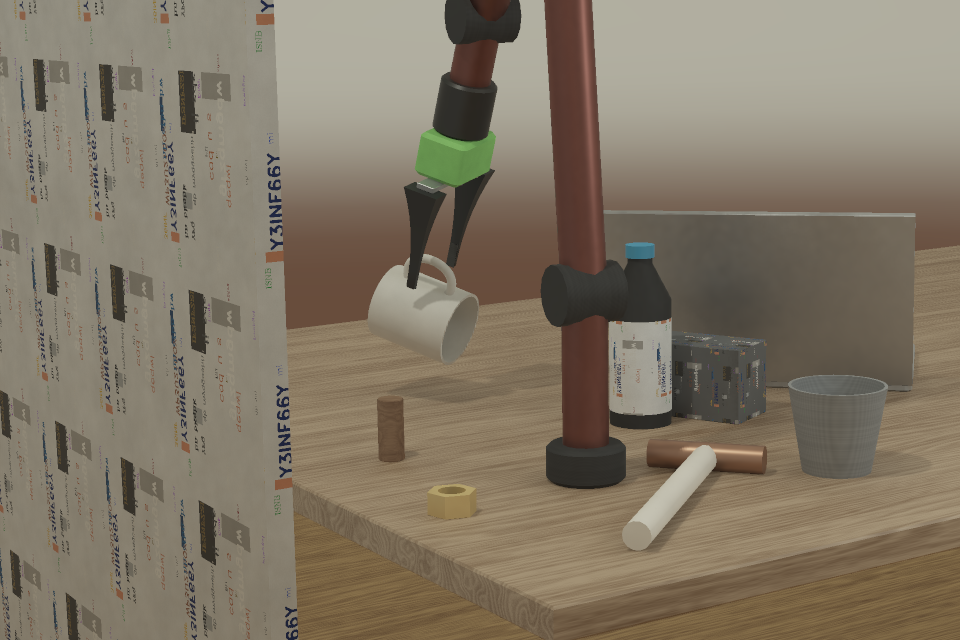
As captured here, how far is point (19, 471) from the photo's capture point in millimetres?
1710

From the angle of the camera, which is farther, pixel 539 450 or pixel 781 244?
pixel 781 244

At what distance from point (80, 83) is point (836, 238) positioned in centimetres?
89.6

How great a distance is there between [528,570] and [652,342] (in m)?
0.493

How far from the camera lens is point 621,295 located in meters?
1.709

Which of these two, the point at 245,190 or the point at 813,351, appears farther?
the point at 813,351

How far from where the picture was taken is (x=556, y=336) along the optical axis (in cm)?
245.7

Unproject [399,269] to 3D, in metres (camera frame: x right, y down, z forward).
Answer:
(-0.089, -0.056, 2.077)

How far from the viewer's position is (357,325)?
2563 mm

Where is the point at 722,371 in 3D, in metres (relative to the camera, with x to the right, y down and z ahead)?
(0.252, 0.053, 1.956)

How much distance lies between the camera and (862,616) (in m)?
4.100

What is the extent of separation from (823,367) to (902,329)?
9.9 centimetres

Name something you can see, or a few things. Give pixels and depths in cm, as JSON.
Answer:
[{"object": "bottle", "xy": [641, 347], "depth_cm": 193.0}, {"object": "cylinder", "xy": [390, 428], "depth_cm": 182.7}]

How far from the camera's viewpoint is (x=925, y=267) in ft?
9.722

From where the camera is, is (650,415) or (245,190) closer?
(245,190)

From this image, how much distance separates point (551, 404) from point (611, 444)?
0.328m

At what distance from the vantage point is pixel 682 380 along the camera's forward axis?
1.984 meters

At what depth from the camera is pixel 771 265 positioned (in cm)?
205.5
